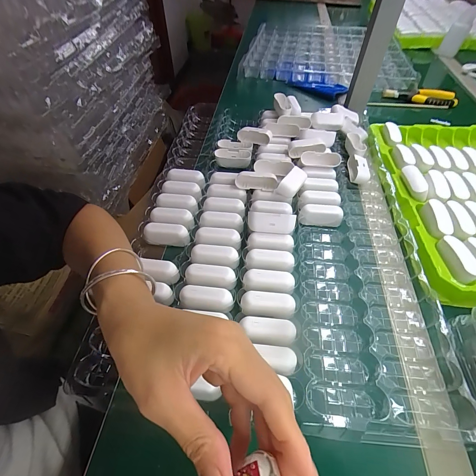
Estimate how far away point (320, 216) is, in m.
0.400
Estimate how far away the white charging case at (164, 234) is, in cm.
38.7
